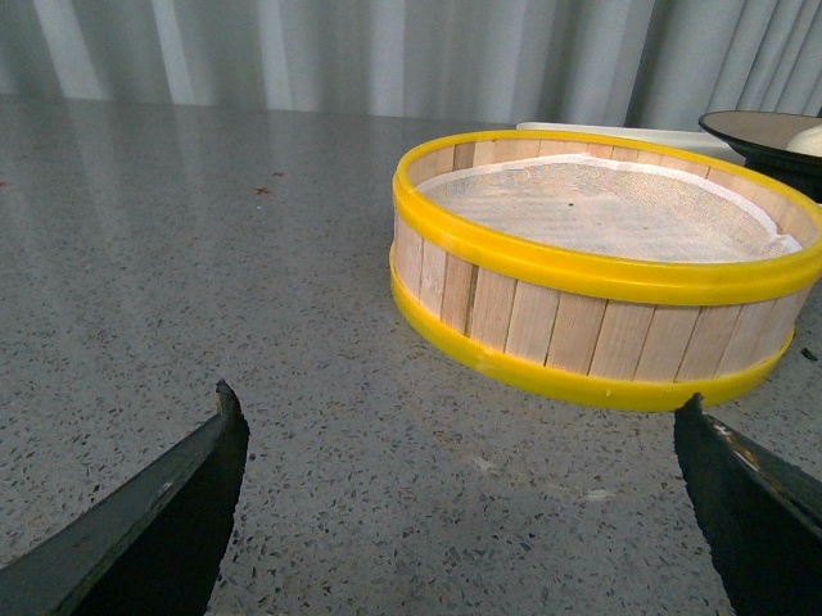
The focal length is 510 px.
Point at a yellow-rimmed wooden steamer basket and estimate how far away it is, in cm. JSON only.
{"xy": [574, 326], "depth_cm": 20.2}
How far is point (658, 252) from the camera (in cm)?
28.7
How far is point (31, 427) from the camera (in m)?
0.192
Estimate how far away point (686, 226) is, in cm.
32.0
